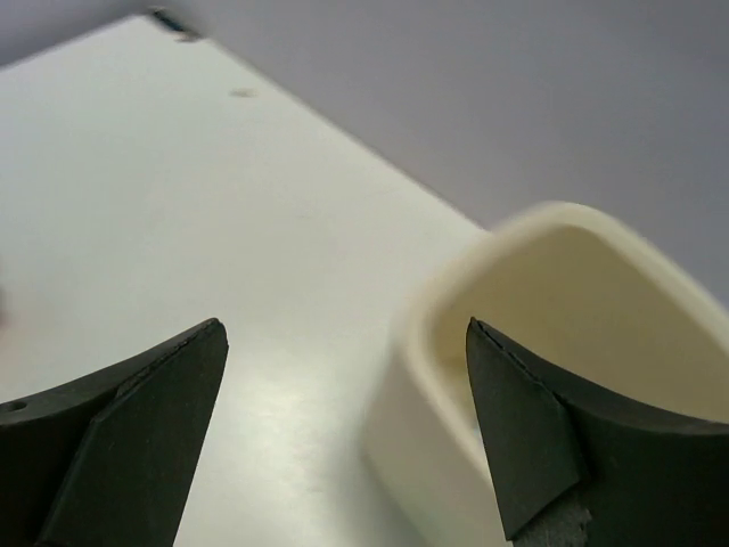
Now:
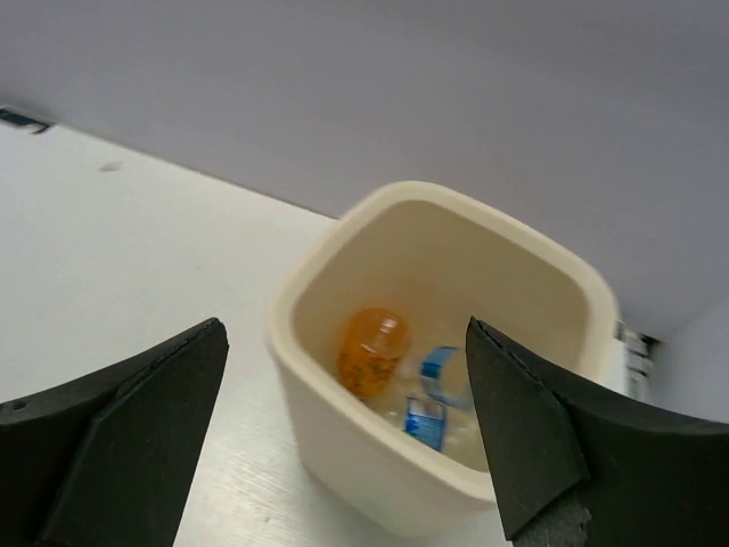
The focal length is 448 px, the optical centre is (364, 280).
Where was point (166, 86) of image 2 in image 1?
[325, 24]
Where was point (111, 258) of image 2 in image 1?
[226, 184]
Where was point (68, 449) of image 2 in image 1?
on the gripper
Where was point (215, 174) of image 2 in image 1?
[343, 126]
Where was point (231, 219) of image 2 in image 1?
[348, 177]
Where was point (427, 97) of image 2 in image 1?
[609, 108]
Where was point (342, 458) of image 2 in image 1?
[425, 474]
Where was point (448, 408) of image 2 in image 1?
hidden
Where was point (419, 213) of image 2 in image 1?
[580, 243]
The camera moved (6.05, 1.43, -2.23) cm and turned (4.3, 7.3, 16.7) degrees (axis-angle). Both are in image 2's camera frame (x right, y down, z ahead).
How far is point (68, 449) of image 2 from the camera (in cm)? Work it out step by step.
Match in image 1: it moves with the camera, so can't triangulate
Depth ≈ 7.0 cm
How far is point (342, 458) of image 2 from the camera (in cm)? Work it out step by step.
Match in image 1: (425, 474)
Lens distortion: small
With the camera's turn undone = (425, 474) rotated by (-4.3, -7.3, -16.7) degrees = (428, 493)
Shift in x = 428 - 342 = 86 px
Pixels from centre = 428 - 364 = 64 px
Depth = (focal length · move right - pixels from centre · move ahead) / shift = (448 · 6.05 - 64 · (-2.23)) / 86 = (2710.4 - (-142.72)) / 86 = 2853.12 / 86 = 33.2 cm
